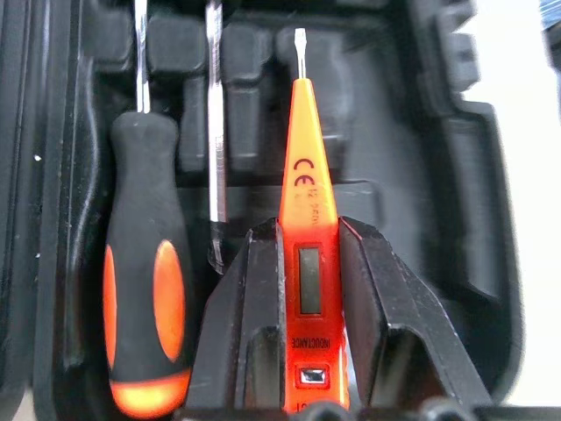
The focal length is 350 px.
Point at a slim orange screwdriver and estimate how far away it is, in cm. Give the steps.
Pixel: (316, 359)
Endpoints: (279, 220), (337, 218)
Apparent size = sqrt((337 - 279)^2 + (220 - 218)^2) = 58 px
Real size: about 1.5 cm
Distance from the camera = focal length * real size / apparent size = 350 * 1.5 / 58 = 9.1 cm
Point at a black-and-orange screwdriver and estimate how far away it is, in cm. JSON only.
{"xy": [149, 298], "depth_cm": 8.9}
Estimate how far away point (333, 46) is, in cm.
11.8
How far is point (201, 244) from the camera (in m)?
0.103
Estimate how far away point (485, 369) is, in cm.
10.7
